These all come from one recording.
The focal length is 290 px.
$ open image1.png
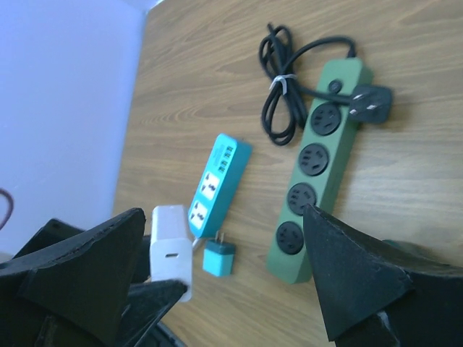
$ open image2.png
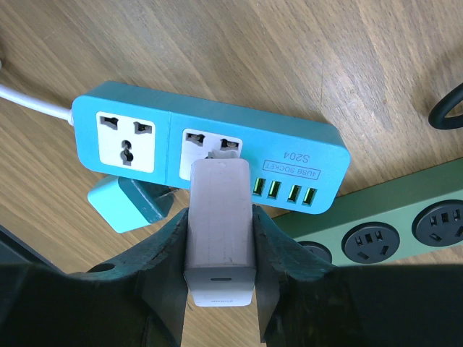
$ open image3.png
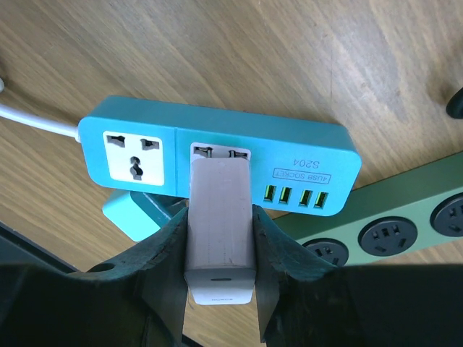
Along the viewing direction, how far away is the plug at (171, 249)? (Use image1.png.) approx. 19.8 centimetres
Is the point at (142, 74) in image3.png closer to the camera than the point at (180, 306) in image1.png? yes
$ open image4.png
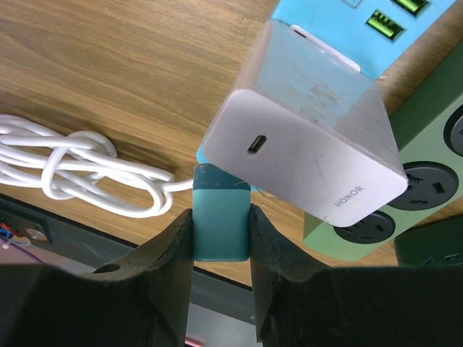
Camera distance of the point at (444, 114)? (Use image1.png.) approx. 25.2 centimetres
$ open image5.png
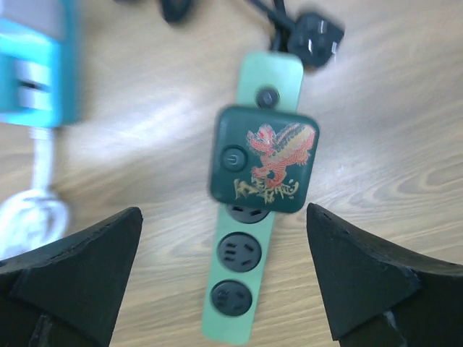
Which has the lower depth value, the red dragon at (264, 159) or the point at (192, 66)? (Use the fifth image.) the red dragon at (264, 159)
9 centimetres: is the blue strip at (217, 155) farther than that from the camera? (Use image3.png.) yes
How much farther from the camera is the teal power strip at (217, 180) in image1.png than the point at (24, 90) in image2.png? 22.8 centimetres
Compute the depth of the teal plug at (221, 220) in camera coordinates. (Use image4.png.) approx. 12.9 centimetres
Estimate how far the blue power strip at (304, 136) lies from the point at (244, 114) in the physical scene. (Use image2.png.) approx. 3.7 centimetres
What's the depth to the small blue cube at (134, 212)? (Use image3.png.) approx. 19.5 centimetres
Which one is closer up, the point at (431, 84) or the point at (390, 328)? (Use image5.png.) the point at (390, 328)
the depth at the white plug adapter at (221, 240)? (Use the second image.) approx. 11.5 centimetres
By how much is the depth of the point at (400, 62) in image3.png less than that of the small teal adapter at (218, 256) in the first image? 24.1 centimetres
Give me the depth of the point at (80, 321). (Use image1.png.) approx. 8.8 centimetres
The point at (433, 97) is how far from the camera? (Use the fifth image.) approx. 23.1 centimetres
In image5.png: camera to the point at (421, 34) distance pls approx. 22.2 centimetres
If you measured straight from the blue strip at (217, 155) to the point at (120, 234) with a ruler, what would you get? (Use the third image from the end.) approx. 14.7 centimetres
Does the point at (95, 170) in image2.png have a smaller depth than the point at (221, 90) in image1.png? yes
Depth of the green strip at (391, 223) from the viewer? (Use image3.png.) approx. 17.8 centimetres
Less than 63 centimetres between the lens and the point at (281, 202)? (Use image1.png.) yes
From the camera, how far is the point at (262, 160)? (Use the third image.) approx. 15.7 centimetres
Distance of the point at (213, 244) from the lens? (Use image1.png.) approx. 40.5 centimetres
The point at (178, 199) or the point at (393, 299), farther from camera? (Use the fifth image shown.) the point at (178, 199)
